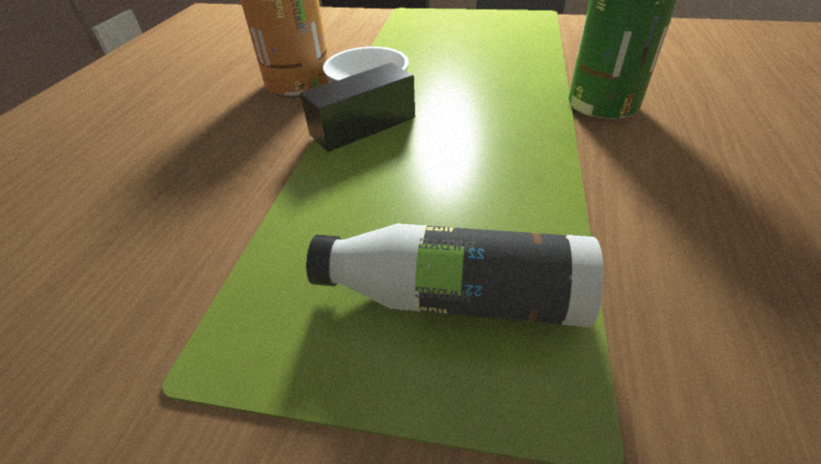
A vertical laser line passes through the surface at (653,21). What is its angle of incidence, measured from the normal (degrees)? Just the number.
90
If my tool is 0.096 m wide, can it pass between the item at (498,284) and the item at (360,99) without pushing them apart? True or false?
true
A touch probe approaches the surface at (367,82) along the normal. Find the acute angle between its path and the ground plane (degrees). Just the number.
90
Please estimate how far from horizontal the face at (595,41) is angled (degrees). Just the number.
90
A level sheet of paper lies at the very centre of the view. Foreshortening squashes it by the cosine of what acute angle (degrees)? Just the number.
46
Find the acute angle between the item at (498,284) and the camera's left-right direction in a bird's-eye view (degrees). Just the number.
8
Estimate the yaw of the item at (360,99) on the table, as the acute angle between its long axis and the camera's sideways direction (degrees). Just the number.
35
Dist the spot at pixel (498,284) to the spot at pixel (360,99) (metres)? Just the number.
0.226
